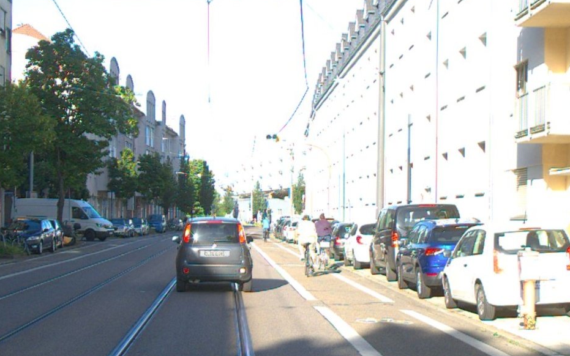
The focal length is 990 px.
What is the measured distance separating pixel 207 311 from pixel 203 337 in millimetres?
3620

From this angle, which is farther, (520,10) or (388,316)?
(520,10)

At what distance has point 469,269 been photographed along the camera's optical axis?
16.7m

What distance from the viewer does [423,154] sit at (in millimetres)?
39594

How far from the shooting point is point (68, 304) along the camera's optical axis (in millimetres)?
17308

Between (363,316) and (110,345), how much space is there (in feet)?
17.0

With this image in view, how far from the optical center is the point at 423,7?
130 ft

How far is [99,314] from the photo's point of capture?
1531 centimetres

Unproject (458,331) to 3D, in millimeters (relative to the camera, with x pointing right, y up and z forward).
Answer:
(2392, -2036, 13738)

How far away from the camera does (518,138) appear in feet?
81.3

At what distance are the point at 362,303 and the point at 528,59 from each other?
34.7 ft

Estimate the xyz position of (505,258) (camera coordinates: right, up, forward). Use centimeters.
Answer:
(346, -121, 1567)

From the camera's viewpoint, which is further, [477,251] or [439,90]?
[439,90]

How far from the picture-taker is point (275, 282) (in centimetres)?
2333

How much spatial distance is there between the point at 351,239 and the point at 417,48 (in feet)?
36.7

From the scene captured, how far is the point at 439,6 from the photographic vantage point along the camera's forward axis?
120 ft

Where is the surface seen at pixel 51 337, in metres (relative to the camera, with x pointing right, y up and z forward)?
(-2.91, -1.91, 12.17)

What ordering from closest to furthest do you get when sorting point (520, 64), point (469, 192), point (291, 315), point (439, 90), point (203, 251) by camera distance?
point (291, 315) < point (203, 251) < point (520, 64) < point (469, 192) < point (439, 90)

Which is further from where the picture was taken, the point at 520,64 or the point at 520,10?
the point at 520,64

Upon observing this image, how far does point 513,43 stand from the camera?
2779cm

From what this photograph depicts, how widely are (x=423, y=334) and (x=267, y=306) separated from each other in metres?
4.19

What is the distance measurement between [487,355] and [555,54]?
15.2m

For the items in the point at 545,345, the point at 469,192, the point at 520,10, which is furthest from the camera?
the point at 469,192
